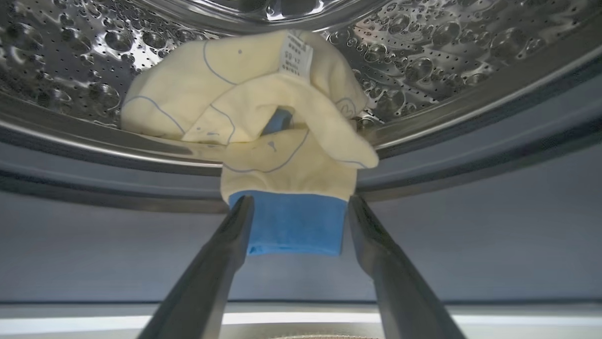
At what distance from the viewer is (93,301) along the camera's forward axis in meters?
0.117

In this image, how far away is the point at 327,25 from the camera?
0.315m

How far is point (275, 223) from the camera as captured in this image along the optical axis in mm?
141

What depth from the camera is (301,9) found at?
1.013ft

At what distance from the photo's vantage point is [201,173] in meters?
0.177

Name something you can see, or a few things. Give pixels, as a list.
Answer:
- clothes (262,116)

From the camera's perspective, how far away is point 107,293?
0.399 feet

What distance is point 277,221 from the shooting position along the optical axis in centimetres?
14.1

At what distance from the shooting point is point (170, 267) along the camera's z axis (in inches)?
5.54
